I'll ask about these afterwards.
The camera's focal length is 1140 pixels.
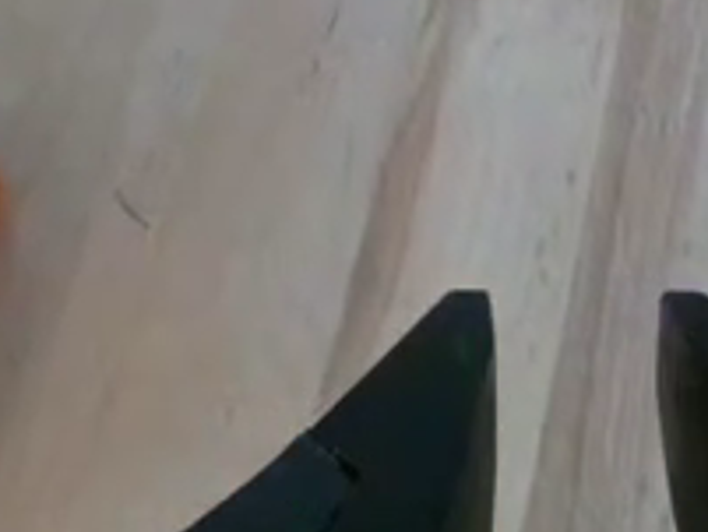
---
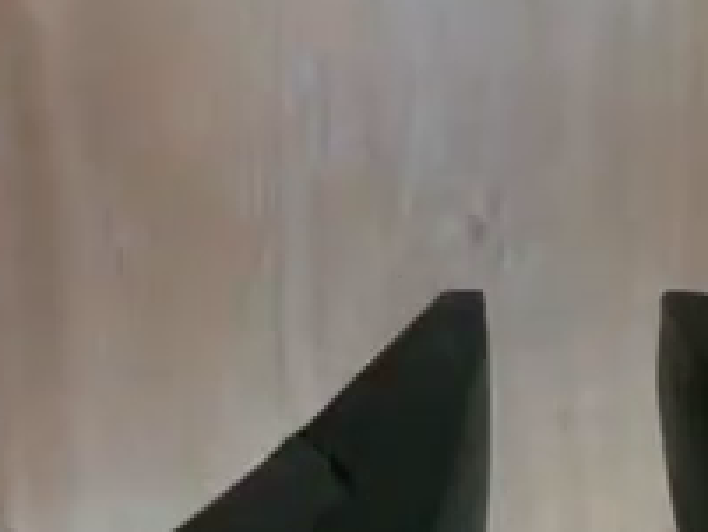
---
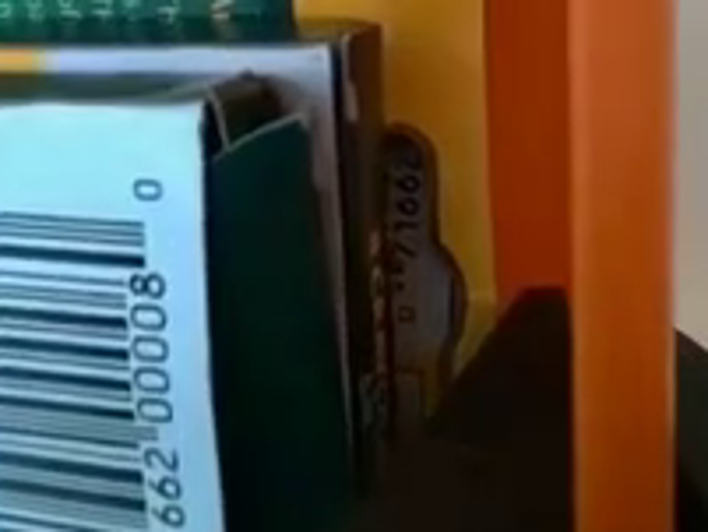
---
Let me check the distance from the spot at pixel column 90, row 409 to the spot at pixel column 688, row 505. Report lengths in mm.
55 mm
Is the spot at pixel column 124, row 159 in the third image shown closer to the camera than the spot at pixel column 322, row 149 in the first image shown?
yep
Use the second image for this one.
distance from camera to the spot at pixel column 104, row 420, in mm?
145 mm
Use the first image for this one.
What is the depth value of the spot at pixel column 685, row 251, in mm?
245 mm
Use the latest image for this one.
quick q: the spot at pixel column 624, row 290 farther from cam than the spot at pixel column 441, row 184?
nope
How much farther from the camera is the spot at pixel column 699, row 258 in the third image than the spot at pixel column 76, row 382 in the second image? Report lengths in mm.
135 mm
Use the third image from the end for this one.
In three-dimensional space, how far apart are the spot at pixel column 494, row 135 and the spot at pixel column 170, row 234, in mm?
78 mm
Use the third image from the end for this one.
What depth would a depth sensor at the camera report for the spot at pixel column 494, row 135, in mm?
262 mm
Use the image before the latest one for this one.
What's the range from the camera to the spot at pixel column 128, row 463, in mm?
146 mm
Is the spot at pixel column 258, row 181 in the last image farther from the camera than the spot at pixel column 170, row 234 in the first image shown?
nope
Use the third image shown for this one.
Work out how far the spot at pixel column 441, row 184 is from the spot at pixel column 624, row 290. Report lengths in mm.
68 mm
